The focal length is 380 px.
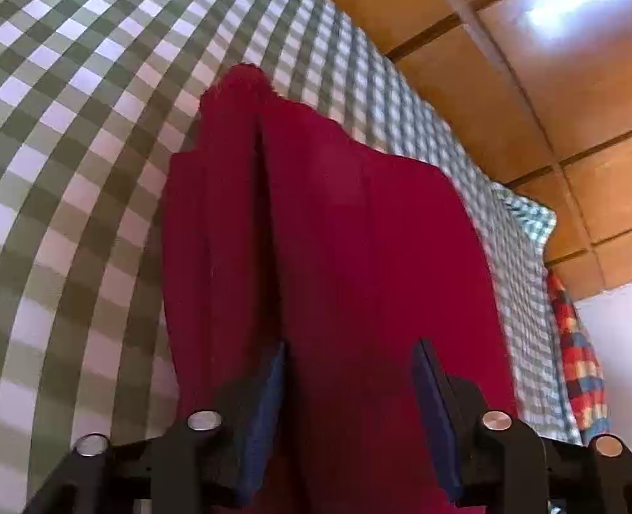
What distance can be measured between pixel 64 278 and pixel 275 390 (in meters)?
0.086

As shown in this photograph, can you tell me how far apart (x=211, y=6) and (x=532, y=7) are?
45.0 centimetres

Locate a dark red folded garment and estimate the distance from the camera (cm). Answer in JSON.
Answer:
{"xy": [327, 287], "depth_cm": 13.2}

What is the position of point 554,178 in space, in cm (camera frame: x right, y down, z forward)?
(50.6, -16.9, 69.5)

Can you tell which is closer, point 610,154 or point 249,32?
point 249,32

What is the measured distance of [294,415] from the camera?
0.118 meters

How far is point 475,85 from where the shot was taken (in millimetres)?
534

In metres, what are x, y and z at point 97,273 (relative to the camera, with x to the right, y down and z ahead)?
(-0.083, 0.006, 0.129)

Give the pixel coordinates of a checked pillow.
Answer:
[521,225]

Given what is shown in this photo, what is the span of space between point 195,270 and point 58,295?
55mm

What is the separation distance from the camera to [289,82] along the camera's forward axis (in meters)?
0.272

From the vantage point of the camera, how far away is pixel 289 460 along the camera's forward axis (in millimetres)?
113

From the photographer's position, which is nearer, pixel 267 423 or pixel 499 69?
pixel 267 423

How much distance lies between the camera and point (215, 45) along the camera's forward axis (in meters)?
0.222

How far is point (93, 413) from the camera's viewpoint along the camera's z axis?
0.109 m

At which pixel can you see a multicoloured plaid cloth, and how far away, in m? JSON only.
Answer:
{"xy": [579, 356], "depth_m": 0.682}

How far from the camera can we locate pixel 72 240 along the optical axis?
125 millimetres

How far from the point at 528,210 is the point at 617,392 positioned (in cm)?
87.0

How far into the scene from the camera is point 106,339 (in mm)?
123

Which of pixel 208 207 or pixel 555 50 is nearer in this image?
pixel 208 207

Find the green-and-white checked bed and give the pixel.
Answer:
(9, 118)
